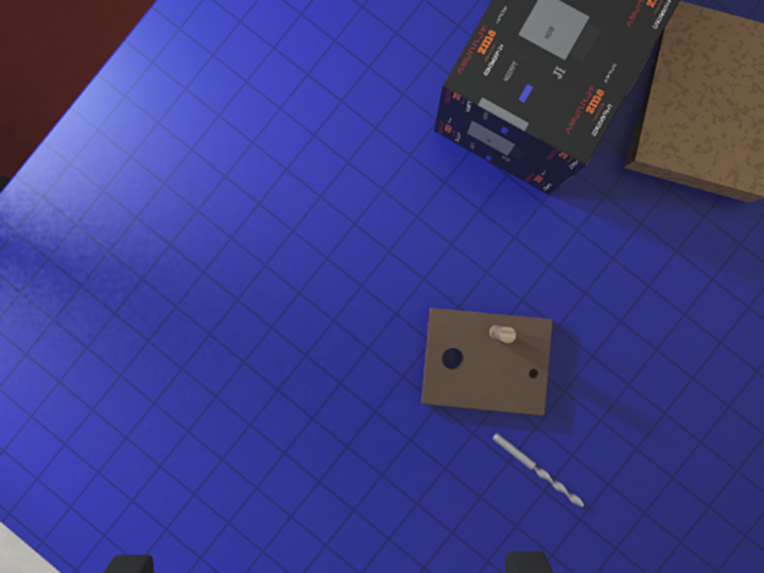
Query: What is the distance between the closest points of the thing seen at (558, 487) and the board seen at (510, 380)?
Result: 1.4 cm
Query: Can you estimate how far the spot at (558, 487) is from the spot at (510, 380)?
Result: 7.0 cm
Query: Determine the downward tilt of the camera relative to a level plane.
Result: 87°
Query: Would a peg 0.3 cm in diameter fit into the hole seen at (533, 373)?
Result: yes
